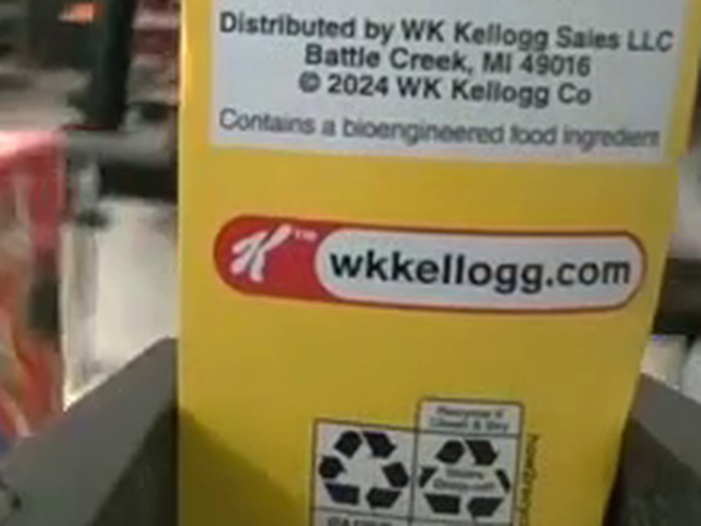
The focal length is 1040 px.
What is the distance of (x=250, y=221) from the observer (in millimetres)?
83

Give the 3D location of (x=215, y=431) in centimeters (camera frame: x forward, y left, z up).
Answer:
(8.8, 1.2, -1.4)

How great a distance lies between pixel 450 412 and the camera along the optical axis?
8.7 centimetres

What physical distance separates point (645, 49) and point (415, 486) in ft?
0.13

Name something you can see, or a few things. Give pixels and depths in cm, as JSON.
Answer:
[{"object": "yellow cereal box", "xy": [447, 167], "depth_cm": 8.2}]

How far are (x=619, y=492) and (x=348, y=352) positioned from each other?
26mm

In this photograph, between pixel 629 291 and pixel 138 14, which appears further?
pixel 138 14

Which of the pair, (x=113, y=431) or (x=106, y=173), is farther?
(x=106, y=173)

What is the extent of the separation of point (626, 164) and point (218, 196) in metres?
0.03

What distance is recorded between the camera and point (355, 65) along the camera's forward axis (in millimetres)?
79

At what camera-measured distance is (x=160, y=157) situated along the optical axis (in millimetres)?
1052

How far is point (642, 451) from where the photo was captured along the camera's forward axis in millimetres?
85

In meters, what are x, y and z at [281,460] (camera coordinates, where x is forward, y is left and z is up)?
(0.089, 0.006, -0.017)

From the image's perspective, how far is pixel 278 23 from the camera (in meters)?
0.08

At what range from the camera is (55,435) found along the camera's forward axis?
80mm

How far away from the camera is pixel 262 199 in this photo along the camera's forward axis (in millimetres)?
82
